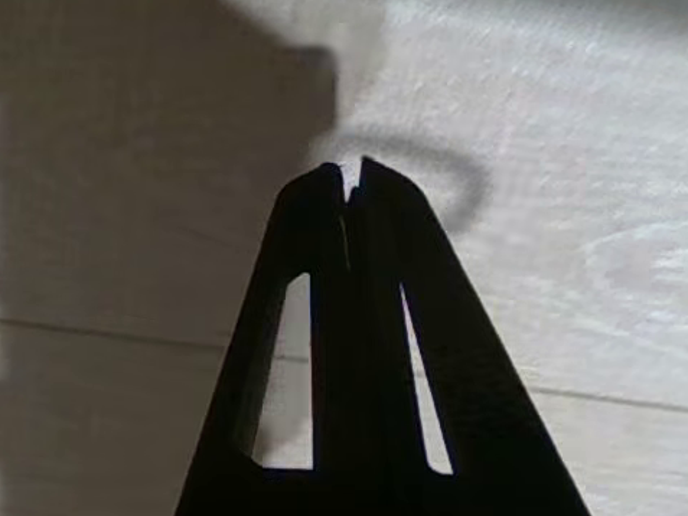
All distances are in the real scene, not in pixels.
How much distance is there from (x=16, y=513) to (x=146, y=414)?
6.3cm

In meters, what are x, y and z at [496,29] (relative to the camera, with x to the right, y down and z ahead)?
(0.039, -0.059, 0.242)

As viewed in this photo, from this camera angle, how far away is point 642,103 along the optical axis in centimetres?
25.8

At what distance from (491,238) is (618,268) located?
0.041 meters

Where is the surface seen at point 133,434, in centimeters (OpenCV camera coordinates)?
(-6.7, 5.6, 29.9)

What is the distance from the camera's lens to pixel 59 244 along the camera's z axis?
0.260 metres

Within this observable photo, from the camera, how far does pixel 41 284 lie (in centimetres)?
26.6

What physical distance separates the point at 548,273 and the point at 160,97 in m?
0.125

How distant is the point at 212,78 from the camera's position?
239 millimetres

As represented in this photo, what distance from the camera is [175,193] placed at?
25.6 centimetres

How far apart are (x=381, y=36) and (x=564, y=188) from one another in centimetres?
7.0

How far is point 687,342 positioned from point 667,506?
7.3 centimetres

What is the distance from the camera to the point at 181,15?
0.229 m

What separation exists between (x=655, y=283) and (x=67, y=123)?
0.178 meters

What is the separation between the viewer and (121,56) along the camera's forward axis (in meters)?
0.233

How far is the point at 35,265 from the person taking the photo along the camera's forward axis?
262 millimetres

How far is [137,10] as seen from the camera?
228 millimetres

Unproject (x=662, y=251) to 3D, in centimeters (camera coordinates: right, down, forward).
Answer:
(9.3, -0.2, 28.4)
